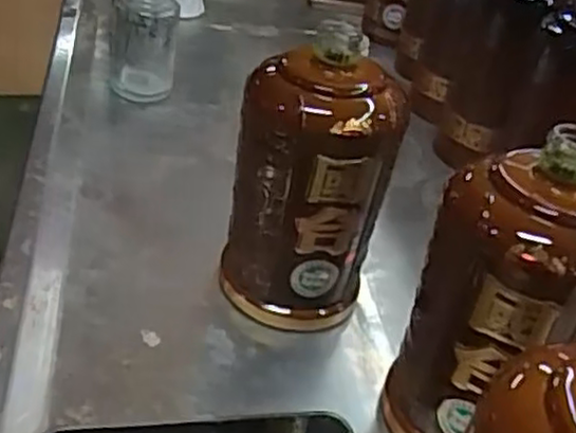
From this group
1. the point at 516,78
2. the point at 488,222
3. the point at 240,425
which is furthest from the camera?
the point at 516,78

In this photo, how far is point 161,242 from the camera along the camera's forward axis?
507 millimetres

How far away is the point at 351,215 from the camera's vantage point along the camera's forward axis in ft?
1.38

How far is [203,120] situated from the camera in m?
0.65

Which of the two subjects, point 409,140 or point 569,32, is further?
point 409,140

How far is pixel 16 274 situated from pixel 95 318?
5.8 cm

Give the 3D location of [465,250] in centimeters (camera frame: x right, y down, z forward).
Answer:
(8.1, 1.5, 35.2)

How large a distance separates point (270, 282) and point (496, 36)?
30.2 centimetres

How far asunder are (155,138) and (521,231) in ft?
1.18

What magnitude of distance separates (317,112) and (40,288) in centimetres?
20.2

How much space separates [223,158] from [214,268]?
142 mm

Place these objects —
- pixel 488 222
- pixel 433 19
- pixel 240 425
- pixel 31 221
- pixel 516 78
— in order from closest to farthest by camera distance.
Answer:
pixel 488 222, pixel 240 425, pixel 31 221, pixel 516 78, pixel 433 19

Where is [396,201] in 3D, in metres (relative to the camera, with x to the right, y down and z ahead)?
(0.083, -0.013, 0.584)

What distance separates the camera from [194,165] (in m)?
0.59

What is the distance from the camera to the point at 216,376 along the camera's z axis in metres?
0.42

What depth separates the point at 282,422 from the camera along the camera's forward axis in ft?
1.28

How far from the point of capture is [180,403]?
1.319 ft

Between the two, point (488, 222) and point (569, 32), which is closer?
point (488, 222)

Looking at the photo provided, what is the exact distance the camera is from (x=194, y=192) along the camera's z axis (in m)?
0.56

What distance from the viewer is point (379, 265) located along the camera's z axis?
528 mm

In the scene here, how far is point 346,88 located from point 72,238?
8.66 inches

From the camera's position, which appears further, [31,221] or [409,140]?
[409,140]

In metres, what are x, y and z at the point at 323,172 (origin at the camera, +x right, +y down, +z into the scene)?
(0.019, -0.024, 0.395)
